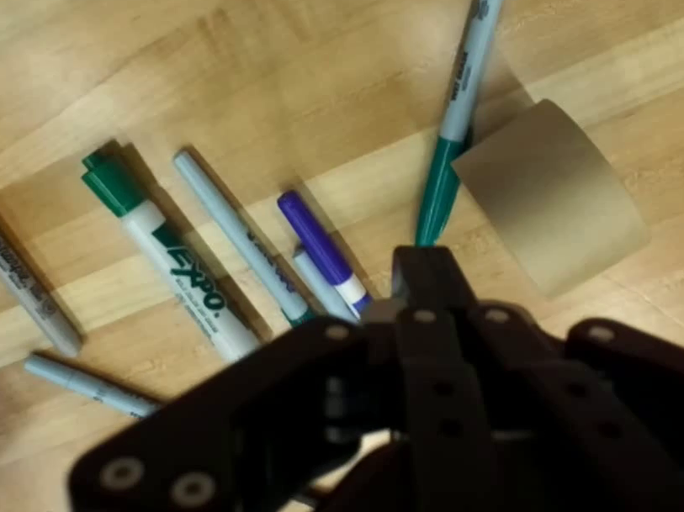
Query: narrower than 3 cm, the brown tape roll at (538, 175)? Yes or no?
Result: no
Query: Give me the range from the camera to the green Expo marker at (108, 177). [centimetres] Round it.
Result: about 26 cm
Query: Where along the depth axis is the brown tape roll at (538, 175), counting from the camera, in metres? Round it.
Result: about 0.21 m
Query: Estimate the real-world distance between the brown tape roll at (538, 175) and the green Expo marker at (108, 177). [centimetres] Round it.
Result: about 17 cm
